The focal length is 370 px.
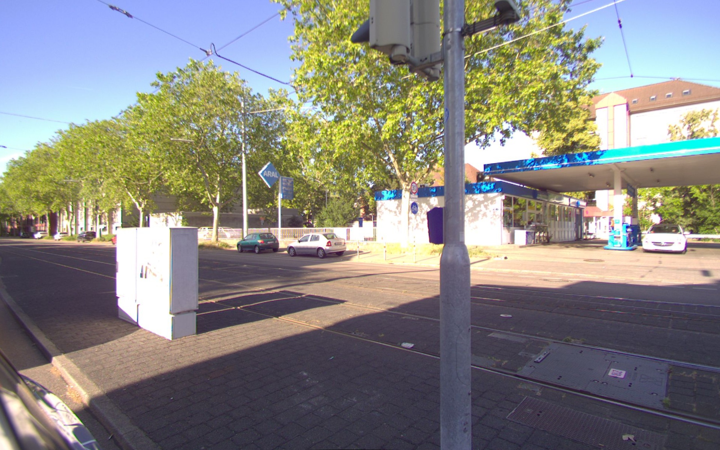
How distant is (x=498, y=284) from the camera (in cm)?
918

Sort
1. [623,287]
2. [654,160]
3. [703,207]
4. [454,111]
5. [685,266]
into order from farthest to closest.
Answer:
[703,207]
[654,160]
[685,266]
[623,287]
[454,111]

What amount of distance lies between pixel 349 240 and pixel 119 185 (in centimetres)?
3497

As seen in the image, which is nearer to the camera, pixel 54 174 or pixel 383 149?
pixel 383 149

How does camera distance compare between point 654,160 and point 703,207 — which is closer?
point 654,160

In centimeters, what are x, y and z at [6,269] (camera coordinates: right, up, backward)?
(-1382, -175, -1486)

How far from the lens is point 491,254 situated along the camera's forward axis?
744 inches

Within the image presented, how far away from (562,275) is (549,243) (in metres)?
15.5

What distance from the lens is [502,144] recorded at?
20.6 meters

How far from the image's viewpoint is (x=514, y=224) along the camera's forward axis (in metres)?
24.4

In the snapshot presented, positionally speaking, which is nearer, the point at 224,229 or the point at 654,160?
the point at 654,160

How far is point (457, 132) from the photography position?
6.25 feet

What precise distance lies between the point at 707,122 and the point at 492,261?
5051 centimetres

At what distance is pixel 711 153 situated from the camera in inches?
674

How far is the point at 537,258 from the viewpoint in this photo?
1745cm

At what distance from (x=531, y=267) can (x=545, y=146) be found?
4234 cm

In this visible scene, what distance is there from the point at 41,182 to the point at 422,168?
214ft

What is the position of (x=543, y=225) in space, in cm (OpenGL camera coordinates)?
(1335, -9, -2643)

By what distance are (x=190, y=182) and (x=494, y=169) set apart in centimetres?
2443

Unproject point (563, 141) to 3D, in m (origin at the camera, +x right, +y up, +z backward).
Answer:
(27.77, 10.66, -49.73)

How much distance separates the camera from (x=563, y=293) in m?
7.77

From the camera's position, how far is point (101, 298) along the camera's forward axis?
7676 mm

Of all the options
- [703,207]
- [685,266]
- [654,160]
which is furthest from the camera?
[703,207]
